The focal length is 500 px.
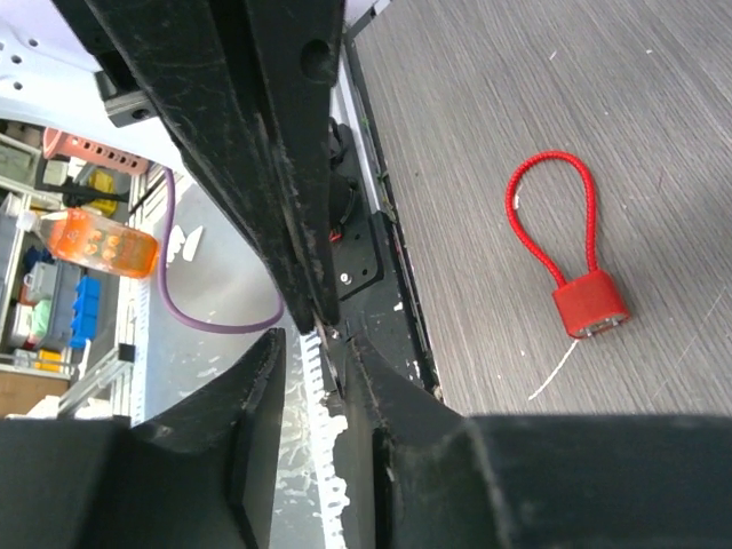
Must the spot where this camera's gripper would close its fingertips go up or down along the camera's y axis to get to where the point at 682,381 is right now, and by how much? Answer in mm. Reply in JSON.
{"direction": "down", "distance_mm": 38}

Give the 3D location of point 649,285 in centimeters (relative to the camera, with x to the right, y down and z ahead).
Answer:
(16.5, 0.7, 30.3)

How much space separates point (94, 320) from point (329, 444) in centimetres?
335.7

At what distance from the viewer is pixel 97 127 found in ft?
1.148

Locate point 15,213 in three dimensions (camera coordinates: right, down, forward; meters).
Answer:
(-2.713, -0.476, 3.581)

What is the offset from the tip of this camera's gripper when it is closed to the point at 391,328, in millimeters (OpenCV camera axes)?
(37, 26, 273)

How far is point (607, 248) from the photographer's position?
0.325 meters

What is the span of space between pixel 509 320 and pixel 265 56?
289 mm

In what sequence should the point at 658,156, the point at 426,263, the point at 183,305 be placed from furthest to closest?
the point at 183,305
the point at 426,263
the point at 658,156

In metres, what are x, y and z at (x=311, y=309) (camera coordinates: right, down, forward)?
(-0.016, 0.010, 0.146)

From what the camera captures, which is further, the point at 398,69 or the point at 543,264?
the point at 398,69

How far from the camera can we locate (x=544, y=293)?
34.4 cm

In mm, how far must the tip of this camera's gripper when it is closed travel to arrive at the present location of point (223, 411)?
67

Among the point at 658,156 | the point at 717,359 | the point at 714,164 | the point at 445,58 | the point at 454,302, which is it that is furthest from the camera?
the point at 445,58

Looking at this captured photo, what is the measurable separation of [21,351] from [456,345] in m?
3.713

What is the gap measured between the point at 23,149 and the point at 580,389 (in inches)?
202.78

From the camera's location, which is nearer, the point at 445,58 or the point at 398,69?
the point at 445,58

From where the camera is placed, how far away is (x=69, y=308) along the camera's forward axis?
3.320 m

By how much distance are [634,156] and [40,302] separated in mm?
3820

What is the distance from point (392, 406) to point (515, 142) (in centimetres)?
35.1

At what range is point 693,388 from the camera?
27.4 centimetres

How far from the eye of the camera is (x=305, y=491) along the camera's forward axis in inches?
16.94

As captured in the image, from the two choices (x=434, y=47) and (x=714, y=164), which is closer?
(x=714, y=164)

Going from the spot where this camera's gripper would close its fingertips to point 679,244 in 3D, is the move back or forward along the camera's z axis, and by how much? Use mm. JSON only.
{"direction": "forward", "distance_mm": 151}

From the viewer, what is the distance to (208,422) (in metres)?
0.075

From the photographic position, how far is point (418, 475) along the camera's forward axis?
0.049 metres

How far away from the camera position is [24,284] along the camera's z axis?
3.347 meters
